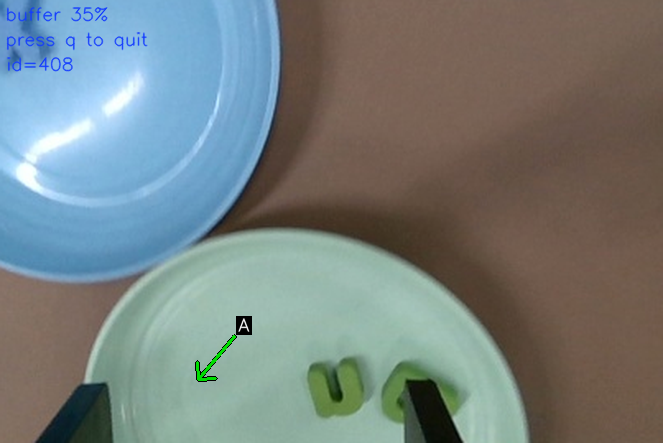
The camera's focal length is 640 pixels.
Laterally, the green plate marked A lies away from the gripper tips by 4 cm to the left.
